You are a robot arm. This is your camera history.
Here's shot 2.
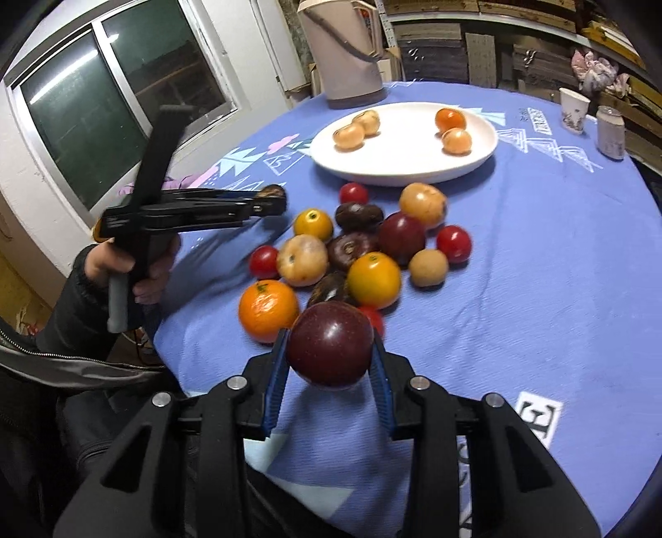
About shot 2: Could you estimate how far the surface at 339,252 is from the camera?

It's 20.3 cm away.

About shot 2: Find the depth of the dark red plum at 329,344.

9.5 cm.

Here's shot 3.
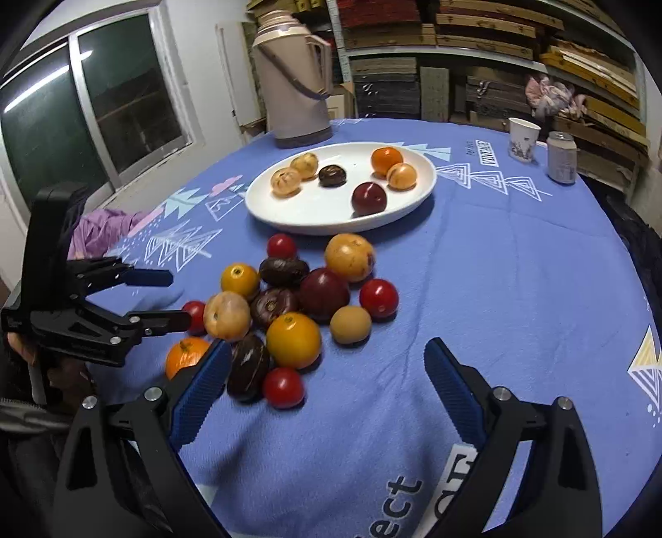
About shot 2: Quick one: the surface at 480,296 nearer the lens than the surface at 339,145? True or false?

True

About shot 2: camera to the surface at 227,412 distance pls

I'd say 6.1 cm.

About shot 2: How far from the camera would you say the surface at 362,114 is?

Depth: 33.9 cm.

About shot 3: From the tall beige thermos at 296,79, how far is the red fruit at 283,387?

I get 58.3 cm.

